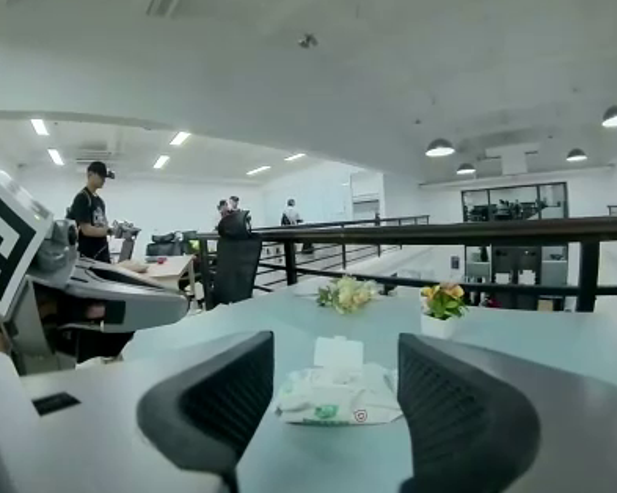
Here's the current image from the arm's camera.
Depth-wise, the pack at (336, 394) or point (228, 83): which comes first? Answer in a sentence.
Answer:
The pack at (336, 394) is closest.
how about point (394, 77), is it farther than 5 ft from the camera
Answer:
yes
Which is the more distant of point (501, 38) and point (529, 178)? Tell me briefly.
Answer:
Looks like point (529, 178).
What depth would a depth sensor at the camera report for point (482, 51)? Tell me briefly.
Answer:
Close to 7.0 ft.
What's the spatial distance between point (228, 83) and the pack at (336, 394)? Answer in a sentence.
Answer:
They're about 10.5 ft apart.
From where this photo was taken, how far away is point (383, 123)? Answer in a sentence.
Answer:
The depth is 13.8 ft.
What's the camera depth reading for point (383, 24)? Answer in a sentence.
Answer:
The camera is 6.8 ft from point (383, 24).
